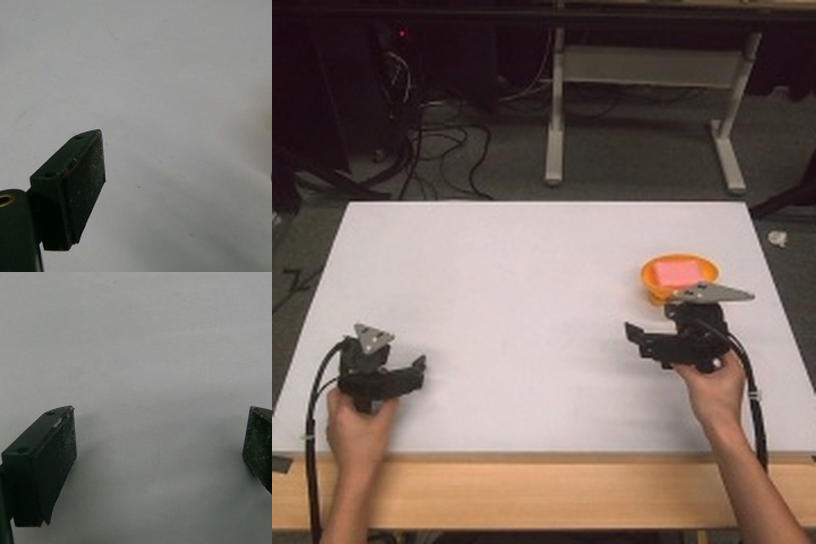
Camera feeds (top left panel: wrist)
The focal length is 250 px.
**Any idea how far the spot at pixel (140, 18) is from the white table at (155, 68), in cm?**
Approx. 11.3 centimeters.

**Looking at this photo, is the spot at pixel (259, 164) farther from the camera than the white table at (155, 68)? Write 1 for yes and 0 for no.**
0

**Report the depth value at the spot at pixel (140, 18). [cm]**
Approx. 34.6 centimeters.

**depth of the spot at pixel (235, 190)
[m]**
Approx. 0.178 meters.

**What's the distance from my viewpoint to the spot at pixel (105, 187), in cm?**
Approx. 20.4 centimeters.

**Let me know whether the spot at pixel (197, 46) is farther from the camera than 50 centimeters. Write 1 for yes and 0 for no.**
0

